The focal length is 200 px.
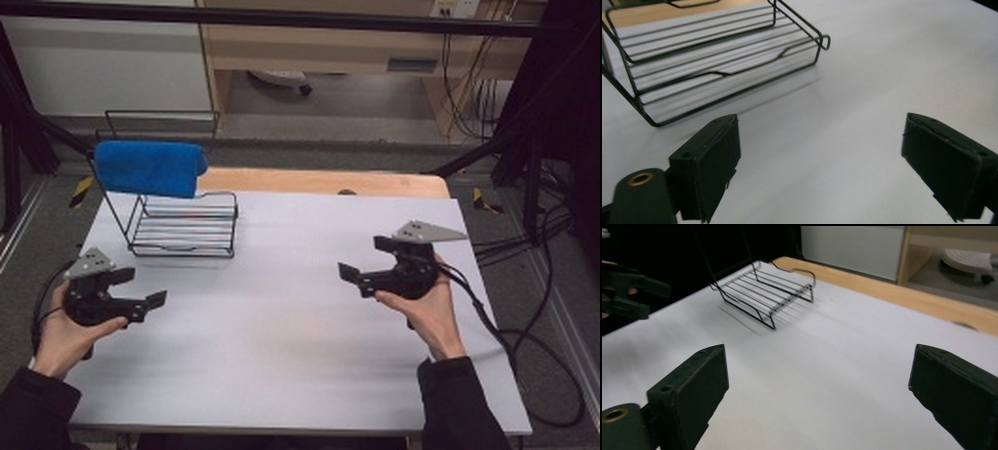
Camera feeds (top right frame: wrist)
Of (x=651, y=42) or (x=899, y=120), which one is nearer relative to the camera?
(x=899, y=120)

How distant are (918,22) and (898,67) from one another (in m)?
0.172

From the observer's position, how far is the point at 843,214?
0.165m

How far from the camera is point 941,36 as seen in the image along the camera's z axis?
36.8 cm

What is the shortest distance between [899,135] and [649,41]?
1.089 ft

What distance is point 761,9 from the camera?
0.348m

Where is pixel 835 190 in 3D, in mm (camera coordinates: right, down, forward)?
(30, 69, 176)

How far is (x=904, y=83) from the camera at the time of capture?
0.274m

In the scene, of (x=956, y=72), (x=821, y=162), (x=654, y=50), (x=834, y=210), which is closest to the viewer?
(x=834, y=210)

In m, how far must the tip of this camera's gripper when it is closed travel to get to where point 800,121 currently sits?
0.104

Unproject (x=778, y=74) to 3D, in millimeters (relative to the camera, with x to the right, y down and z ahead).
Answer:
(-27, -48, 257)

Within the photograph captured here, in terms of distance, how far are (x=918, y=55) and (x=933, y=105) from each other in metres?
0.105

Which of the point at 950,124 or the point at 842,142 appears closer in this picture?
the point at 842,142

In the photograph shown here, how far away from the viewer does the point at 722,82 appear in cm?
23.8

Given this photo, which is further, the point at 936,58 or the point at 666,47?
the point at 936,58

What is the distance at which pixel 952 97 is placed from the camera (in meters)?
0.267

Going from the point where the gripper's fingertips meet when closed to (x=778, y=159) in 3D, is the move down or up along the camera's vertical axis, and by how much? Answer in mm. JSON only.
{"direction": "down", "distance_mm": 37}

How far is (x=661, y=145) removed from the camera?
184 millimetres

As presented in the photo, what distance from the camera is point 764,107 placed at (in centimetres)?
22.3

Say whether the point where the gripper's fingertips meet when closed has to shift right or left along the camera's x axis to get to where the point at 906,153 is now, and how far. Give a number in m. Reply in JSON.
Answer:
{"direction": "right", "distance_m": 0.038}

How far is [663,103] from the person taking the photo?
8.31 inches

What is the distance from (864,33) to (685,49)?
0.275 m

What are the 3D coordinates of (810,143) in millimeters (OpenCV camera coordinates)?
(10, 31, 202)

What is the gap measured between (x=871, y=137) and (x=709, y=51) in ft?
0.750

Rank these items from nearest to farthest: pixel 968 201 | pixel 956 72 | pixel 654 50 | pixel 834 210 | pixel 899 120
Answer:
pixel 968 201, pixel 834 210, pixel 899 120, pixel 654 50, pixel 956 72

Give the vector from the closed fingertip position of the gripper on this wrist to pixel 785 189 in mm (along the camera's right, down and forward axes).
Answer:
(-22, 58, 59)

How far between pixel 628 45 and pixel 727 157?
279 mm
